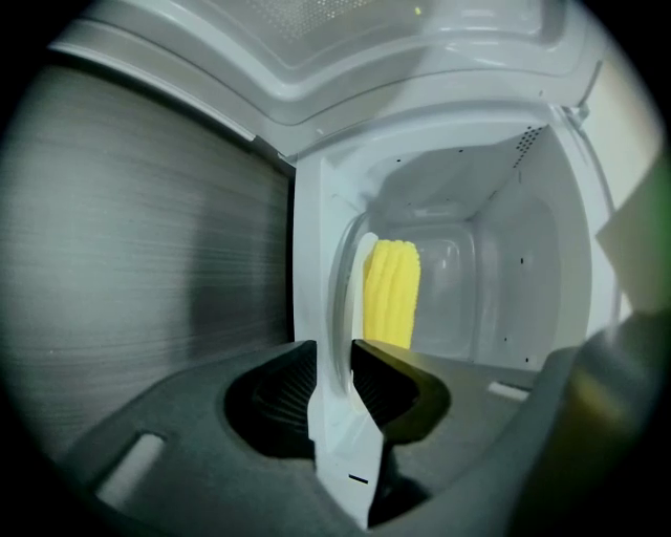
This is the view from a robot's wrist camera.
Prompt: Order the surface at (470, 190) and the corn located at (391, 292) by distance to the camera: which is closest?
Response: the corn located at (391, 292)

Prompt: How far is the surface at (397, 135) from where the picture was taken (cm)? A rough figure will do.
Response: 9 centimetres

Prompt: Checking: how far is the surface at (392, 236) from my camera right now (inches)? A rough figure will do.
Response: 13 inches

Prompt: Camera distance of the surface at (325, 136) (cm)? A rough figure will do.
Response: 9 centimetres

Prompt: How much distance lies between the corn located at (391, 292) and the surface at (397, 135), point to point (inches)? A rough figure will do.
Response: 5 inches

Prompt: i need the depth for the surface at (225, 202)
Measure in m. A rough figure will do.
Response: 0.09 metres

